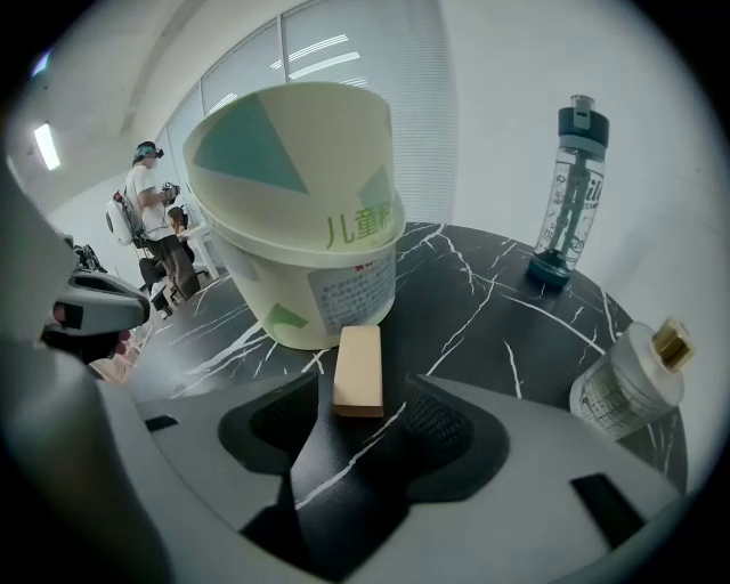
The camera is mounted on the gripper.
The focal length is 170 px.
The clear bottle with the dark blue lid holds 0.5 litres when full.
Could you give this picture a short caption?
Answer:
Gripper reaching for a small block
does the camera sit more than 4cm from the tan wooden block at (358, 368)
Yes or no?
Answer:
yes
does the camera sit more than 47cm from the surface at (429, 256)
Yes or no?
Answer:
no
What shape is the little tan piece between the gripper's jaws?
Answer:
It is a rectangular block.
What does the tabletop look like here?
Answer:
It is a dark, marble-patterned surface with white veins.
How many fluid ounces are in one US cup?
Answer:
8 fluid ounces
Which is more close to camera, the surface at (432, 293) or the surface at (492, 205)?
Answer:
surface at (432, 293)
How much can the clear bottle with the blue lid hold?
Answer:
0.5 litres
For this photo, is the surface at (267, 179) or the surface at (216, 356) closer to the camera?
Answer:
surface at (267, 179)
